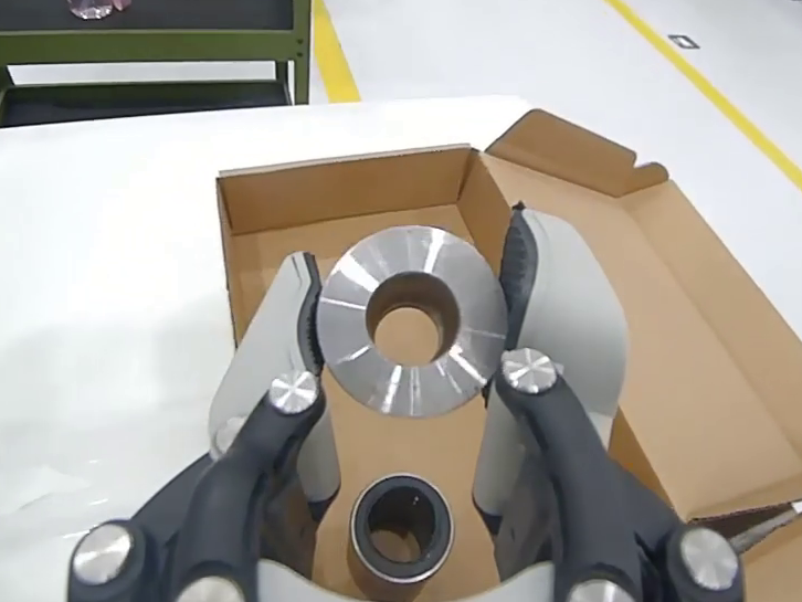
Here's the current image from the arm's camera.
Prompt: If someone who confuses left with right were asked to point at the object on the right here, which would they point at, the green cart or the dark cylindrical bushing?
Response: The green cart

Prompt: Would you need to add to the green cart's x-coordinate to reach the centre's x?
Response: Yes

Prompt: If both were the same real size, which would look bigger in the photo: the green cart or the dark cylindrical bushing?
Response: The dark cylindrical bushing

